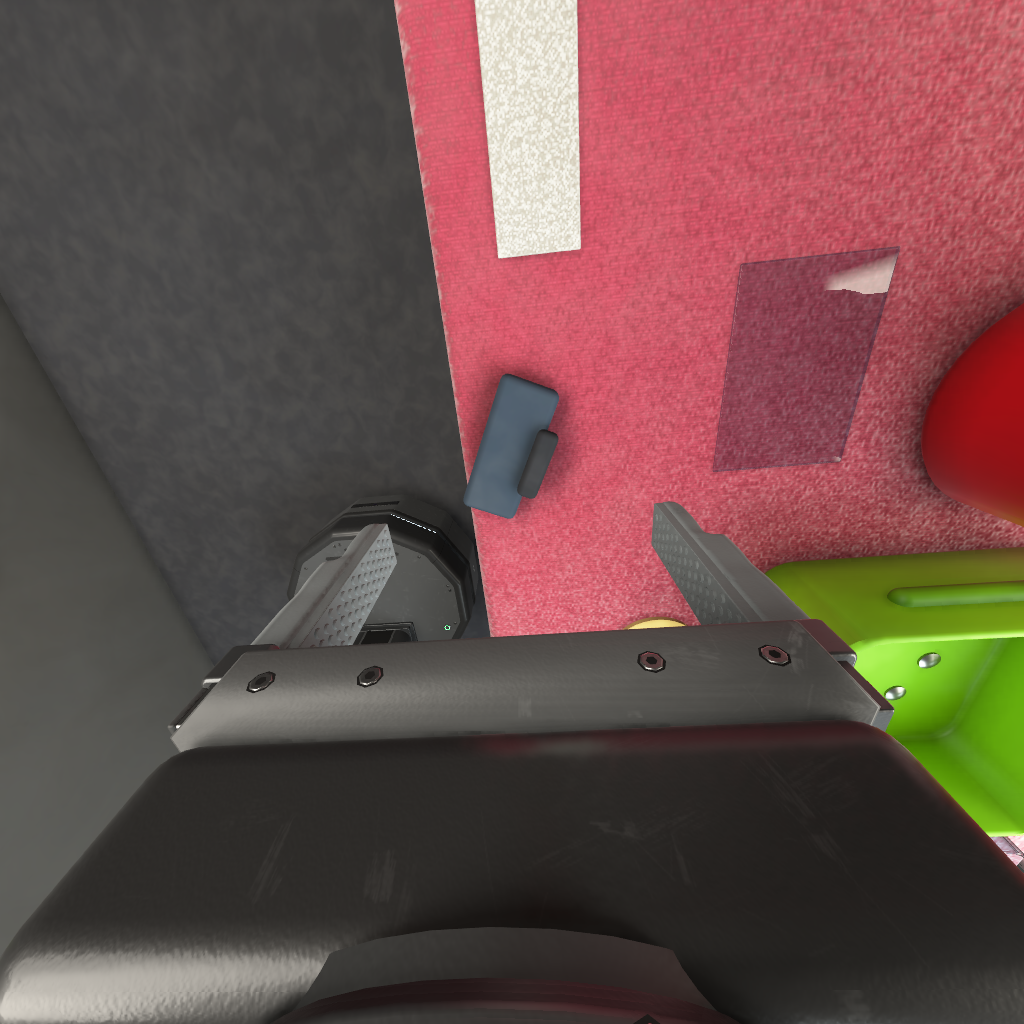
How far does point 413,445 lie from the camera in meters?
1.143

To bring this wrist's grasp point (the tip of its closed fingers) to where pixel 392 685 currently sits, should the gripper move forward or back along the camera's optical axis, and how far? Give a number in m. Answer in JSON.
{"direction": "back", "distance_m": 0.096}

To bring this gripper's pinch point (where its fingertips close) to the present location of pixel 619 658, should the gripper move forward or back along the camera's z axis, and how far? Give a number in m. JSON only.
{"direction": "back", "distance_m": 0.096}

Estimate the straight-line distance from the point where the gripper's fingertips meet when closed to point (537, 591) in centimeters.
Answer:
25.6

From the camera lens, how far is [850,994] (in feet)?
0.110

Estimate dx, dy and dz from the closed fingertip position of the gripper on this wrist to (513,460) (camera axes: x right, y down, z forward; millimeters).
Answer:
(-2, -53, 162)

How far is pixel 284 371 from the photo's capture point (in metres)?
1.062

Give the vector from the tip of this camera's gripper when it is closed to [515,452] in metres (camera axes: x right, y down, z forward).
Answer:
(0.000, -0.059, 0.159)

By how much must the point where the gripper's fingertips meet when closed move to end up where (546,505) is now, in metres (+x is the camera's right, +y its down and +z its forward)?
(0.029, -0.015, 0.201)

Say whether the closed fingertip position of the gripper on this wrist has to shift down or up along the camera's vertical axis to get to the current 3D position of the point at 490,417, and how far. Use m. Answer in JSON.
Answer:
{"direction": "up", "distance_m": 0.086}

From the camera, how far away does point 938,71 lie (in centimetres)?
23.5

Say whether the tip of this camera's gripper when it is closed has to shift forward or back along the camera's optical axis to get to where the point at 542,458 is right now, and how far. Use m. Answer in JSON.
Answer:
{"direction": "forward", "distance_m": 0.150}

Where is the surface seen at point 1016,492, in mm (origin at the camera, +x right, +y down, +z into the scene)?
(352, -14, 267)

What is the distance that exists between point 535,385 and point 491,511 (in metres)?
0.115

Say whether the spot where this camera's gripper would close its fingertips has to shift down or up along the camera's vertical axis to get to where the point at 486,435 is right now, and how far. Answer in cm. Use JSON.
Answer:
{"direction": "up", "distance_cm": 7.3}

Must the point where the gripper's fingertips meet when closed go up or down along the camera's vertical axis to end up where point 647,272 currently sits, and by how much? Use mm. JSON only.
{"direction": "up", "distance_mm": 186}

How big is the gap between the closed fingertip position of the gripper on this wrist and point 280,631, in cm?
9.2

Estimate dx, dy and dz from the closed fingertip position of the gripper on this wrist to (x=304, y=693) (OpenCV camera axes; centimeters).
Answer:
(-4.0, 2.3, -9.6)

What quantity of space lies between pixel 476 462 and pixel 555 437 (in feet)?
0.233

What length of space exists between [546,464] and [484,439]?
0.183ft
